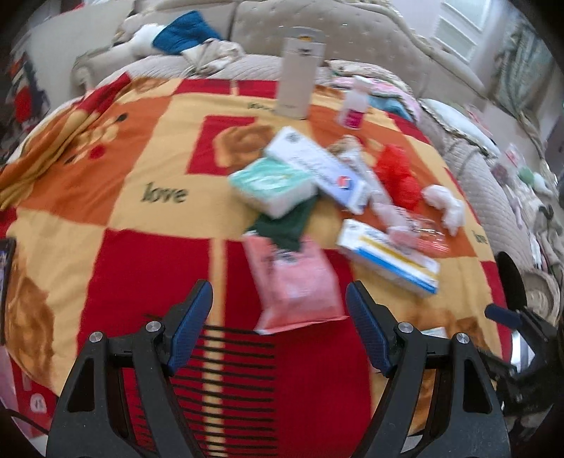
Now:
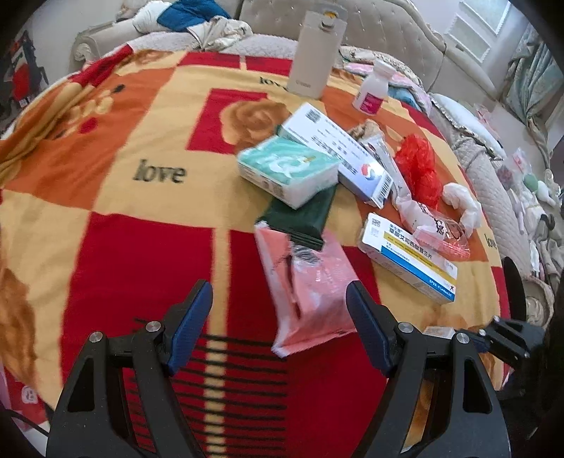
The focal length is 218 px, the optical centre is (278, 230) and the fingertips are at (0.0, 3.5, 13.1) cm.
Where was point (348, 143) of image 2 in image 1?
[324, 160]
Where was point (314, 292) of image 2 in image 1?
[294, 287]
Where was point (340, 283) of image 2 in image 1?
[317, 279]
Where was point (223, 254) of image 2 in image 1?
[219, 260]
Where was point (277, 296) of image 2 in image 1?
[264, 292]
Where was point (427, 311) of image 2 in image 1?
[408, 304]
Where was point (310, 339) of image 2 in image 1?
[288, 324]
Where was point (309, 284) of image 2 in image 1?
[289, 281]
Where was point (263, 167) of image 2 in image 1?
[250, 185]
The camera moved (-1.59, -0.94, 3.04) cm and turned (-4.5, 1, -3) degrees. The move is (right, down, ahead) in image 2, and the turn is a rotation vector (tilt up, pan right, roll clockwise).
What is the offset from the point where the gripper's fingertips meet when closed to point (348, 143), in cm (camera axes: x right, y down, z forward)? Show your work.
Match in image 1: (324, 160)
Lens distortion: too large to triangulate
Depth: about 19.7 cm
Right of the camera: about 6.9 cm
Down from the camera: about -8.6 cm
Offset = (right, down, depth) - fingertips = (6.9, -8.6, 19.7) - (0.0, 3.5, 13.1) = (6.9, -12.1, 6.6) cm
Between the fingers? no
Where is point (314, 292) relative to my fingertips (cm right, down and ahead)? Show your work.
Match in image 1: (294, 287)
Lens distortion: too large to triangulate
Depth: about 12.7 cm
Right of the camera = (x - centre x) * depth / focal length = (314 - 278) * 12.7 / 218 = 2.1 cm
Down from the camera = (y - centre y) * depth / focal length = (292 - 230) * 12.7 / 218 = 3.6 cm
Offset = (right, down, depth) - fingertips = (2.1, 3.6, 12.7) - (0.0, 3.5, 13.1) = (2.1, 0.1, -0.4) cm
Between the fingers? maybe
